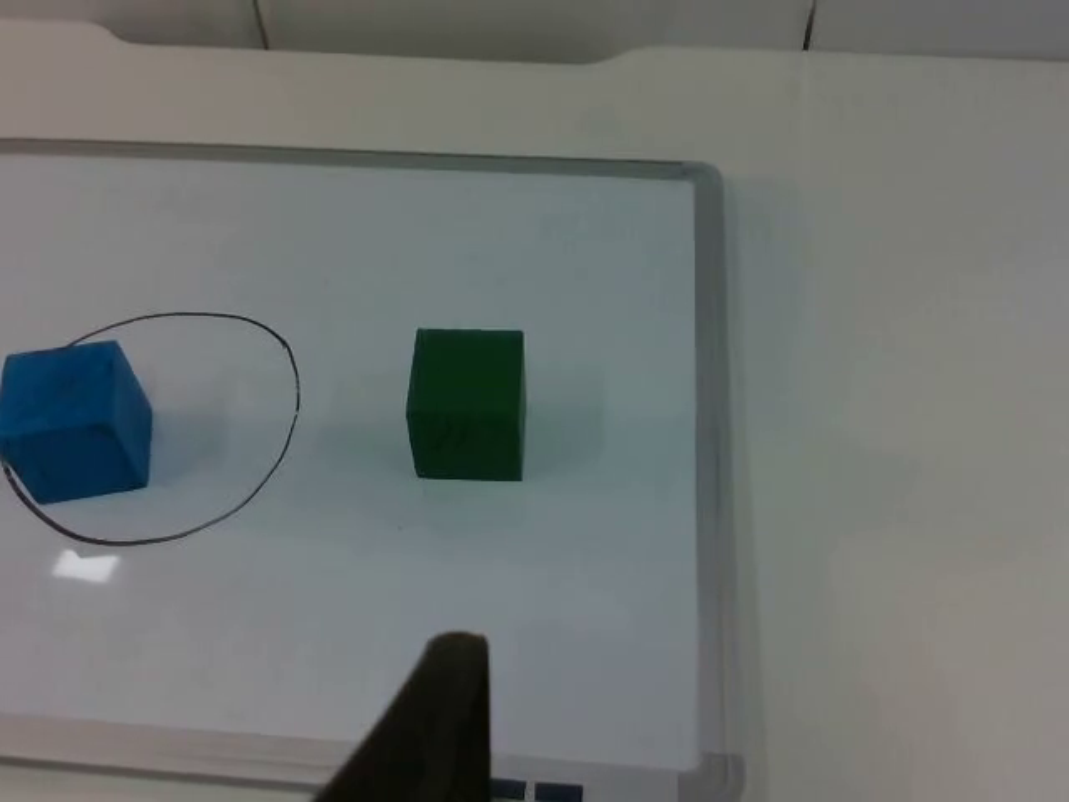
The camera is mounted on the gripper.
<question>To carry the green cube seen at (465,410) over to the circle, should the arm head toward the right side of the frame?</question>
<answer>no</answer>
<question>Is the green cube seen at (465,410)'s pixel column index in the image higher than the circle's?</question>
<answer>yes</answer>
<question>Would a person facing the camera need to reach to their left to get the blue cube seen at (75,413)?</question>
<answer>no</answer>
